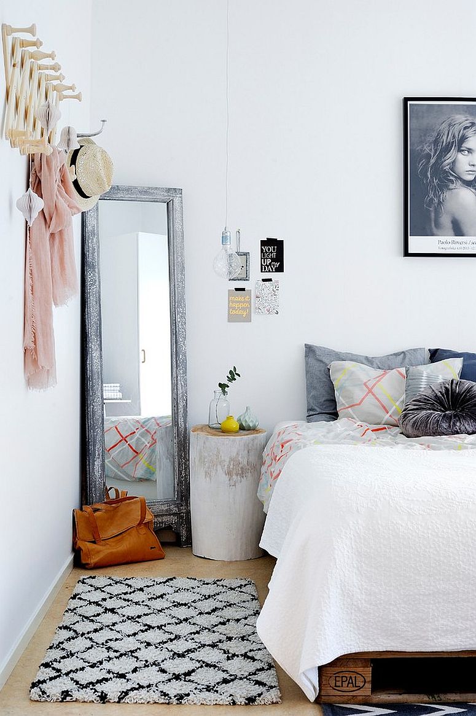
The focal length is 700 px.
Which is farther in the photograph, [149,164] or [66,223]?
[149,164]

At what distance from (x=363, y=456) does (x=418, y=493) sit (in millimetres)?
400

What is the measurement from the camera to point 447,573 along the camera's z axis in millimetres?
1919

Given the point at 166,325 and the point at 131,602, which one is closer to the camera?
the point at 131,602

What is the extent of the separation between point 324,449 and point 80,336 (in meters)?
1.53

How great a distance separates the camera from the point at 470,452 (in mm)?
2506

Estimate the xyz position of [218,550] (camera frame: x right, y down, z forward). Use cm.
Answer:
(-9, 92, 334)

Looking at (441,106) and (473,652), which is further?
(441,106)

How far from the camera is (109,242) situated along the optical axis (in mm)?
3578

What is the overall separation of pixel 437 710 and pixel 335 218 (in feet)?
8.24

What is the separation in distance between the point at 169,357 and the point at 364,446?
1346 millimetres

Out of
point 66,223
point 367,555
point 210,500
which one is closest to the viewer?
point 367,555

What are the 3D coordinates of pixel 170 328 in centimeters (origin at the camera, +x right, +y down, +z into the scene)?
(-35, -15, 364)

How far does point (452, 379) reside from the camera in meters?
3.32

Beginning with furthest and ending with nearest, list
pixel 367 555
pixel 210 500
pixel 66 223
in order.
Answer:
1. pixel 210 500
2. pixel 66 223
3. pixel 367 555

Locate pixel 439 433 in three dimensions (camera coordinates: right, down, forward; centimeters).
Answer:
(85, 32, 296)

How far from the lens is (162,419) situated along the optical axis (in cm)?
361

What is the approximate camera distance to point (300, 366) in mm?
3775

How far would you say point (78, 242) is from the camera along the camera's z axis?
3.43 m

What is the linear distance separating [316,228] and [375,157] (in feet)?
1.66

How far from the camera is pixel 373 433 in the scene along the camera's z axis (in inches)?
124

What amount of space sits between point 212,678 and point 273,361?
193 centimetres

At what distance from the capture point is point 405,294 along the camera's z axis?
3.81 m
